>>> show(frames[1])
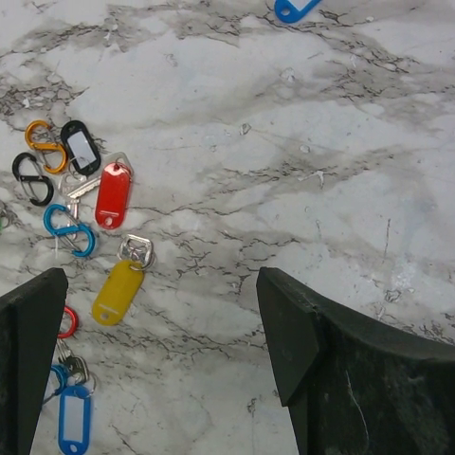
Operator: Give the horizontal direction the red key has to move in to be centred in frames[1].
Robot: right
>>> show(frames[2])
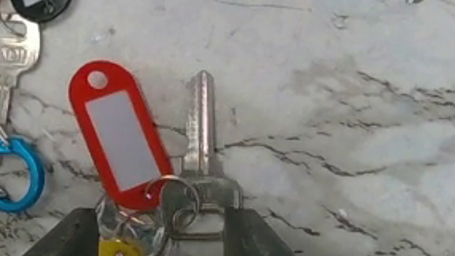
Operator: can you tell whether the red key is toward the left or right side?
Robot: left
